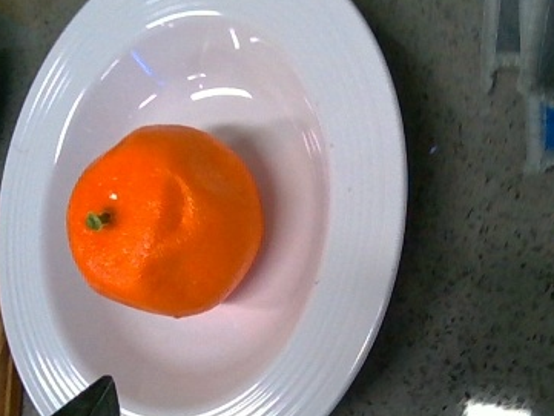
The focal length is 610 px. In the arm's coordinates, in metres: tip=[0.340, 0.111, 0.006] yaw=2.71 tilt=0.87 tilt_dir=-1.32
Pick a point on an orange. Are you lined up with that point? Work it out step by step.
Orange: pixel (163, 211)
Spot straight below the gripper: (545, 364)
Gap right in the picture: about -0.106 m
Gap up in the picture: about 0.049 m
Picture right, in the arm's axes = (cos(yaw), sin(yaw)) = (cos(2.71), sin(2.71)) = (-0.908, 0.418)
Picture up, in the arm's axes = (-sin(yaw), cos(yaw)) = (-0.418, -0.908)
Move = gap right * picture right + gap up * picture up = -0.106 * (-0.908, 0.418) + 0.049 * (-0.418, -0.908) = (0.076, -0.089) m
Target = tip + move = (0.340, 0.111) + (0.076, -0.089) = (0.416, 0.022) m
Distance to move = sqrt(0.076^2 + (-0.089)^2) = 0.117 m
Lined up (within 0.02 m)? 0.117 >= 0.02, so no
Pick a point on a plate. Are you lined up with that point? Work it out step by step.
Plate: pixel (224, 37)
Spot straight below the gripper: (545, 364)
Gap right in the picture: about -0.113 m
Gap up in the picture: about 0.126 m
Picture right, in the arm's axes = (cos(yaw), sin(yaw)) = (cos(2.71), sin(2.71)) = (-0.908, 0.418)
Picture up, in the arm's axes = (-sin(yaw), cos(yaw)) = (-0.418, -0.908)
Move = gap right * picture right + gap up * picture up = -0.113 * (-0.908, 0.418) + 0.126 * (-0.418, -0.908) = (0.050, -0.162) m
Target = tip + move = (0.340, 0.111) + (0.050, -0.162) = (0.390, -0.051) m
Distance to move = sqrt(0.050^2 + (-0.162)^2) = 0.170 m
Lined up (within 0.02 m)? 0.170 >= 0.02, so no
